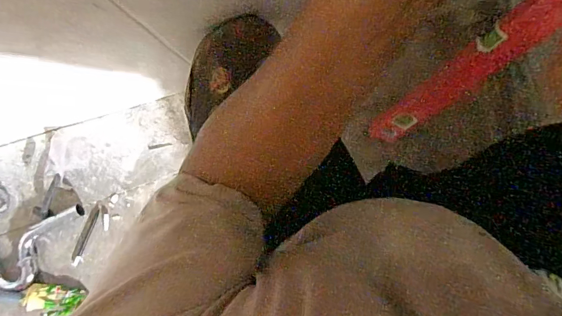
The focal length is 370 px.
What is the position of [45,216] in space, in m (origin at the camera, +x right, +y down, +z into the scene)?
(-0.549, 0.127, 0.787)

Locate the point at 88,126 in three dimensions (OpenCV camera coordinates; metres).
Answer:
(-0.465, -0.072, 0.799)

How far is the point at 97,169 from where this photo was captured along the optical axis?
0.804 meters

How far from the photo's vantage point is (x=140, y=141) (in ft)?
2.629

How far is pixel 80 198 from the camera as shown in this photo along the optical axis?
2.639 feet

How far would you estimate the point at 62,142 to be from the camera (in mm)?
789

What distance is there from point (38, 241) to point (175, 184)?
68.8cm

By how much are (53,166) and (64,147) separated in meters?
0.047

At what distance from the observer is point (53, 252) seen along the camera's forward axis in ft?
2.642

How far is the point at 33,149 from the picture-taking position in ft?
2.596

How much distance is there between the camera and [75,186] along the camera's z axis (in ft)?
2.624

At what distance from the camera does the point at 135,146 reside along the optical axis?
0.800 m

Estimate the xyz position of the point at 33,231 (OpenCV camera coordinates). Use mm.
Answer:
(-568, 159, 778)

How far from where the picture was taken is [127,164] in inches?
31.47

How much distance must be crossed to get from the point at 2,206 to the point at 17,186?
52mm
